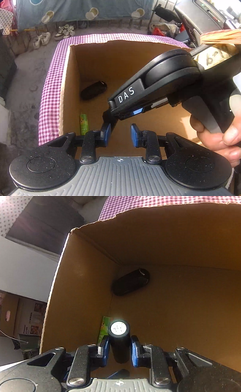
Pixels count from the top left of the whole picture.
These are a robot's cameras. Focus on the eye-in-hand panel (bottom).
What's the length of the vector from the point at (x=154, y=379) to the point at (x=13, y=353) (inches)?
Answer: 48.3 inches
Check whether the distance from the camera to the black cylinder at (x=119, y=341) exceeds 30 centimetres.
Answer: no
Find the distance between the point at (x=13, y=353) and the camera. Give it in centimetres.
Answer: 84.8 centimetres
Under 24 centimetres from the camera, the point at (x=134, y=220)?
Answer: yes
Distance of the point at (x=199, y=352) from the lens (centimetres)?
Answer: 14.7 centimetres
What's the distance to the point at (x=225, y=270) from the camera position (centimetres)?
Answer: 15.2 centimetres
